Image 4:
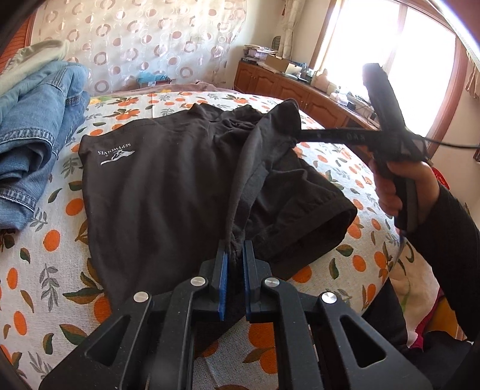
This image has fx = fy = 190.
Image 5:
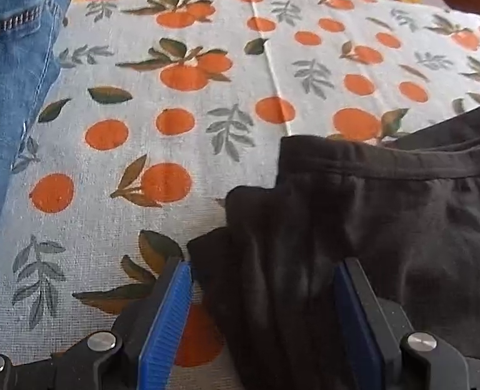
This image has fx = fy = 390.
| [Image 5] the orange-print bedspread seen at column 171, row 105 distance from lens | 0.19 metres |
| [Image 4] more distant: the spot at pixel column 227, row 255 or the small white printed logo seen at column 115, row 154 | the small white printed logo seen at column 115, row 154 |
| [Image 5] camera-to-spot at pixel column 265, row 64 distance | 0.22 metres |
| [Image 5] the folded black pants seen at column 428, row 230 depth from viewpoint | 0.14 metres |
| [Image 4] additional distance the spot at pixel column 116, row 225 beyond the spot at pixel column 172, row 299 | 0.05 metres |
